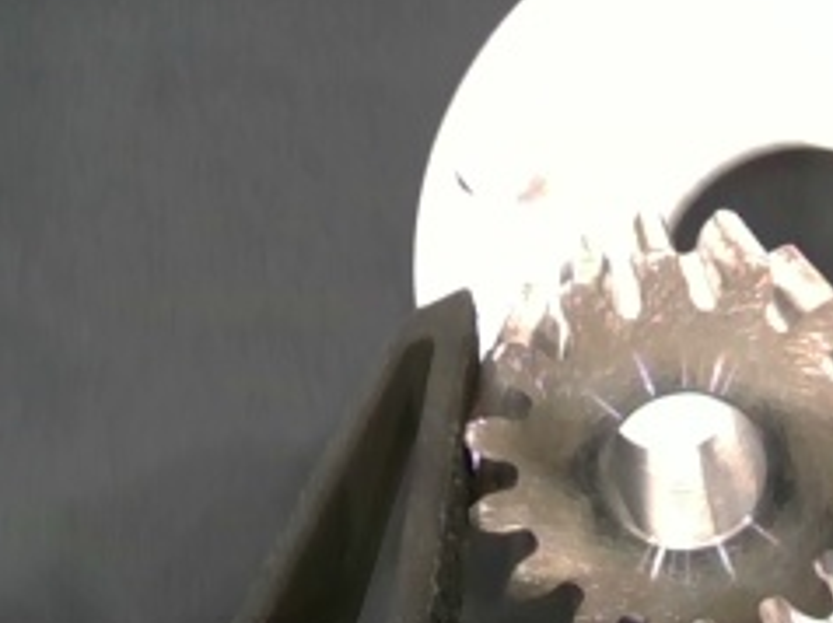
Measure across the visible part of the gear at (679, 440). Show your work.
True size ≈ 3.7 cm
Edge pixels: (578, 260), (770, 601)
Apparent size = √((770 - 578)² + (601 - 260)²) = 391 px
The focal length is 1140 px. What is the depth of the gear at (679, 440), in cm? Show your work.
Depth = focal length · true size / apparent size = 1140 · 3.7 / 391 = 10.8 cm
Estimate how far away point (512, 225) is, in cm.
21.0
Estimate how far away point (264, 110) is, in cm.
22.1
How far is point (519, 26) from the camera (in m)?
0.20
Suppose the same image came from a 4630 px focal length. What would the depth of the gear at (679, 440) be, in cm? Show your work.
Depth = focal length · true size / apparent size = 4630 · 3.7 / 391 = 43.8 cm
